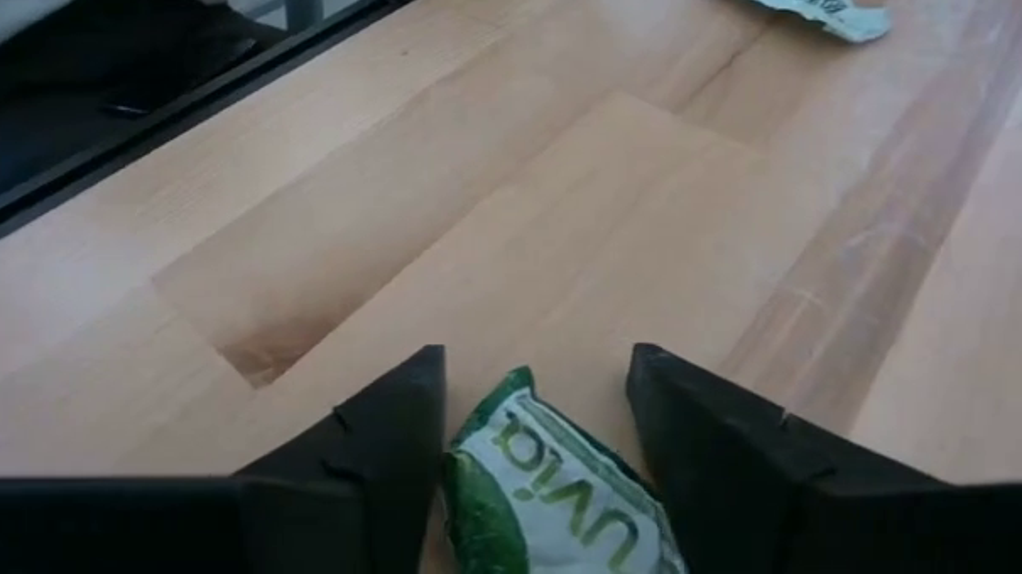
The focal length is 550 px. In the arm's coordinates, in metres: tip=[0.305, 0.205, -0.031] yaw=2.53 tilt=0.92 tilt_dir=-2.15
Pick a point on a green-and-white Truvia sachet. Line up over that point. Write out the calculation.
Green-and-white Truvia sachet: at (558, 490)
Going straight down, the gripper lands at: (535, 378)
Gap right in the picture ≈ 0.002 m
Gap up in the picture ≈ -0.024 m
Picture right, in the arm's axes = (cos(yaw), sin(yaw)) = (cos(2.53), sin(2.53)) = (-0.819, 0.574)
Picture up, in the arm's axes = (-sin(yaw), cos(yaw)) = (-0.574, -0.819)
Move = gap right · picture right + gap up · picture up = 0.002 · (-0.819, 0.574) + (-0.024) · (-0.574, -0.819) = (0.012, 0.021) m
Goal = tip + move = (0.305, 0.205) + (0.012, 0.021) = (0.317, 0.226) m
Length of the move = √(0.012² + 0.021²) = 0.024 m
Lined up before moving (within 0.02 m)? 0.024 ≥ 0.02, so no
